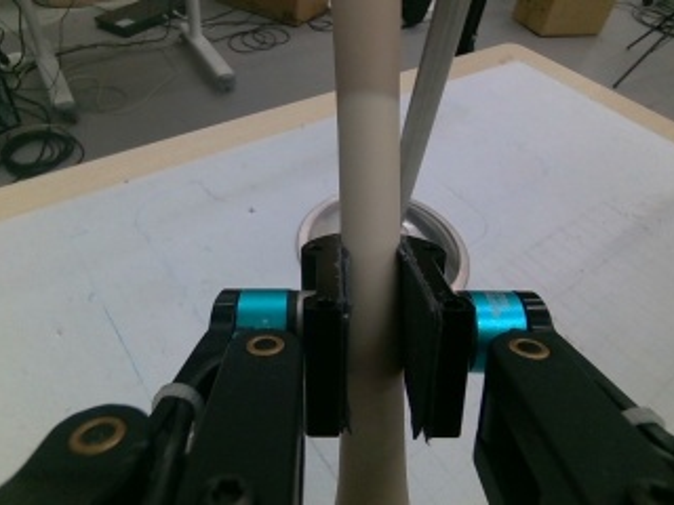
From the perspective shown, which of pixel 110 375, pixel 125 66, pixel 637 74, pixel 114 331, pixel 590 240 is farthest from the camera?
pixel 637 74

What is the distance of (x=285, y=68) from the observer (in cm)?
194.7

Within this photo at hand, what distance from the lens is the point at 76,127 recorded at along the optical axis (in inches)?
59.56

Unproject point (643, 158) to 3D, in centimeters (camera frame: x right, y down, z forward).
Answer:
(36.4, -11.1, 54.9)

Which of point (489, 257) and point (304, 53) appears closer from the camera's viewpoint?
point (489, 257)

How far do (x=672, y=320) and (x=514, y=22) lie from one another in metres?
2.74

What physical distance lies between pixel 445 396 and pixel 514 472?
16mm

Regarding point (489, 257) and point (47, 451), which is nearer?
point (47, 451)

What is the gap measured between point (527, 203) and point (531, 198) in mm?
11

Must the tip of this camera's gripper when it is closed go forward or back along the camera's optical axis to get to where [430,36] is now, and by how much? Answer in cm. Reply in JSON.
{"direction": "forward", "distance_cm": 15.2}

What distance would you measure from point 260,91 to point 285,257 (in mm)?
1574

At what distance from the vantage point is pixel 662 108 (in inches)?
82.14

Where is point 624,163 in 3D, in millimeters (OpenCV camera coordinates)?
(335, -105, 540)

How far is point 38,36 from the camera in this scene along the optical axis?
1584 millimetres

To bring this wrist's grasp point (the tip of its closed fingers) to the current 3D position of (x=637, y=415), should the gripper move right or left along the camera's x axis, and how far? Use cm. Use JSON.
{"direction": "right", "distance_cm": 3.5}

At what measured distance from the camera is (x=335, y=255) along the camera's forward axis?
0.09 metres

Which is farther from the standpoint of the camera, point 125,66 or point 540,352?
point 125,66

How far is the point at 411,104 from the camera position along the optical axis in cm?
29.7

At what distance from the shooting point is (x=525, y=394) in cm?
6.1

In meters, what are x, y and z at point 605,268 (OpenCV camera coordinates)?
(0.241, 0.014, 0.416)

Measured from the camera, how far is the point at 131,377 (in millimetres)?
293

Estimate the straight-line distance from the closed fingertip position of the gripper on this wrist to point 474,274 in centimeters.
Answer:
30.0

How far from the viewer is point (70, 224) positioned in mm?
376

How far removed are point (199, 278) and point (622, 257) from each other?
1.243ft

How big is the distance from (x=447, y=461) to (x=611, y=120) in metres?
0.53

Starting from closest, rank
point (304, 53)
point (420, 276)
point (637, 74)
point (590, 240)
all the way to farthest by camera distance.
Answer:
point (420, 276) → point (590, 240) → point (304, 53) → point (637, 74)

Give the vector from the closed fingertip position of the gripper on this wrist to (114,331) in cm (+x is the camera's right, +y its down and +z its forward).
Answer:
(-16.2, 4.8, 20.1)
